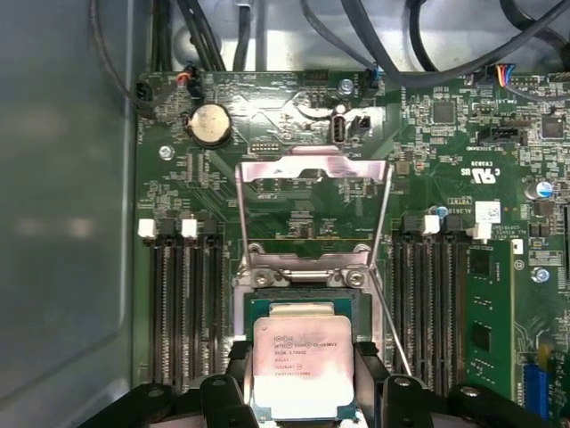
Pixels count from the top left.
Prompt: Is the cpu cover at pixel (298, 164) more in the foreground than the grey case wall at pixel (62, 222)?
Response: no

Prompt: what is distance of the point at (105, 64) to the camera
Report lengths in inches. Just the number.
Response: 5.9

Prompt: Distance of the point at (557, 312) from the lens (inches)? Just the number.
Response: 7.1

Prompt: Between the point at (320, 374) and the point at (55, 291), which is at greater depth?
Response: point at (320, 374)

